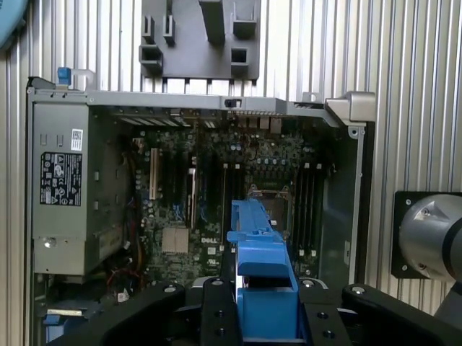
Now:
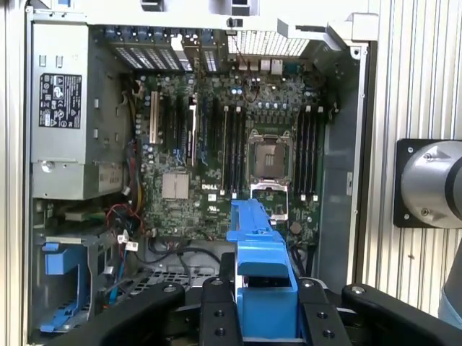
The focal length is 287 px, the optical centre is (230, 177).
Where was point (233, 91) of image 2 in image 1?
[232, 148]
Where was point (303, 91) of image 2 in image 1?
[302, 146]
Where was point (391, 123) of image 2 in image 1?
[389, 176]
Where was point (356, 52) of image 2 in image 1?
[354, 132]
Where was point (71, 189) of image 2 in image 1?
[72, 264]
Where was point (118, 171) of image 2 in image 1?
[118, 229]
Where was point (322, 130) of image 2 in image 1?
[321, 185]
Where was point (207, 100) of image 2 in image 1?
[206, 155]
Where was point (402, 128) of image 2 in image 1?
[400, 180]
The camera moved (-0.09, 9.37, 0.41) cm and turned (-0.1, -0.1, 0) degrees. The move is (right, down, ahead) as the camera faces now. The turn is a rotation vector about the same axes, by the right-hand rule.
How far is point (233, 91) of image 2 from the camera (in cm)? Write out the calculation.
Same point in image 1: (232, 148)
Lens distortion: small
Without the rotation = (232, 148) rotated by (0.1, 0.1, 0) degrees = (233, 147)
Disparity in y = 147 − 91 = 56 px
Pixels from centre = 147 − 177 = -30 px
Depth = (focal length × move down − pixels from centre × move ahead) ÷ disparity = (287 × 9.37 − (-30) × 0.41) ÷ 56 = (2689.19 − (-12.3)) ÷ 56 = 2701.49 ÷ 56 = 48.2 cm
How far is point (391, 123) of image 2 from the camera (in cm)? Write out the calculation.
Same point in image 1: (389, 176)
Lens distortion: small
Without the rotation = (389, 176) rotated by (0.1, 0.1, 0) degrees = (390, 175)
Disparity in y = 175 − 123 = 52 px
Pixels from centre = 175 − 177 = -2 px
Depth = (focal length × move down − pixels from centre × move ahead) ÷ disparity = (287 × 9.37 − (-2) × 0.41) ÷ 52 = (2689.19 − (-0.82)) ÷ 52 = 2690.01 ÷ 52 = 51.7 cm
